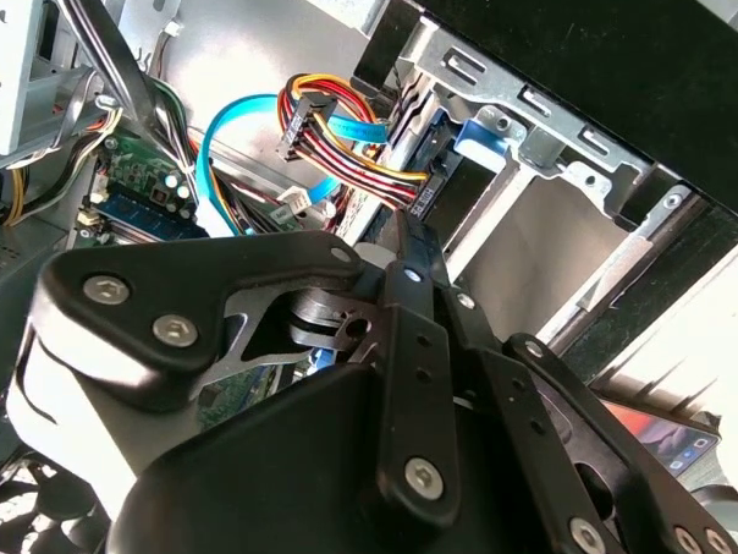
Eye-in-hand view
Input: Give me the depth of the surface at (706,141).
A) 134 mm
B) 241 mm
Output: A
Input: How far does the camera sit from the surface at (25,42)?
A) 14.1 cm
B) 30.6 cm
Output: A
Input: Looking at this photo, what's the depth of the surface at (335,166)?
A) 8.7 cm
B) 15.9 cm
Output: B
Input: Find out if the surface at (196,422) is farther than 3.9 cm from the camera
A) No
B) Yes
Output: B
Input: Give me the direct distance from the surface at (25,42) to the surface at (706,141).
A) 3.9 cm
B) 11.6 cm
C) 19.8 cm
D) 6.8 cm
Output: C
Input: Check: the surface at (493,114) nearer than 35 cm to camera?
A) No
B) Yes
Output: B
